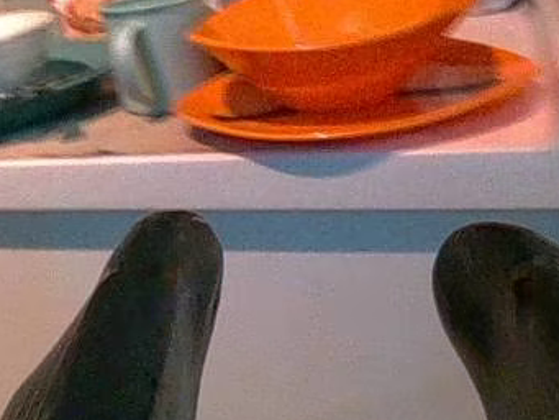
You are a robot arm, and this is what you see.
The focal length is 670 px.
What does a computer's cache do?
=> A cache keeps frequently used data close at hand so it can be accessed faster.
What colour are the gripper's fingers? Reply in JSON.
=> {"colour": "black"}
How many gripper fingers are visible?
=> There are two gripper fingers visible.
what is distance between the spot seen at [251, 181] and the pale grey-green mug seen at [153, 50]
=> about 5.5 in
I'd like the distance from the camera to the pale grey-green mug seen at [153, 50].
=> about 17.8 in
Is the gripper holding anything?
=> No, nothing is held between the gripper's fingers.
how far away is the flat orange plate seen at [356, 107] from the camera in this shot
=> about 15.7 in
